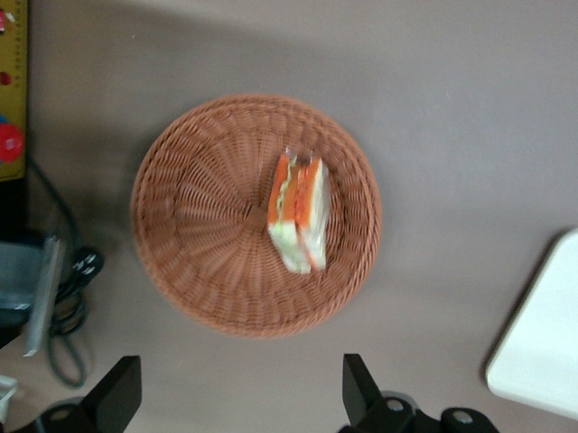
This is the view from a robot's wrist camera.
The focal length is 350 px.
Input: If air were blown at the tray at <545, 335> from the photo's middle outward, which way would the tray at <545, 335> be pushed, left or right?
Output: right
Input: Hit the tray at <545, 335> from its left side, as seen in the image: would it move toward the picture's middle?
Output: no
